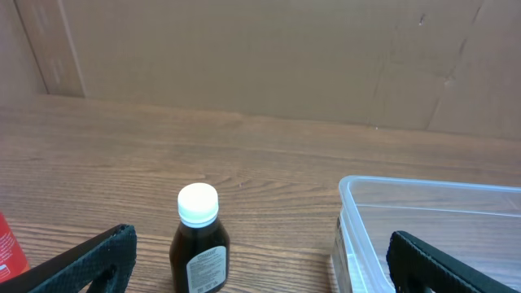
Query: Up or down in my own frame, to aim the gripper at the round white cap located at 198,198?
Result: Down
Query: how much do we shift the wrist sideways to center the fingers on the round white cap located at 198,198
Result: 4.6 centimetres left
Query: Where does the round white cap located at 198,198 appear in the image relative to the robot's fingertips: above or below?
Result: Above
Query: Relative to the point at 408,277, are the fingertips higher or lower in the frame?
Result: Higher
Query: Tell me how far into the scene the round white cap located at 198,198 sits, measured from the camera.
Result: Around 19.5 centimetres
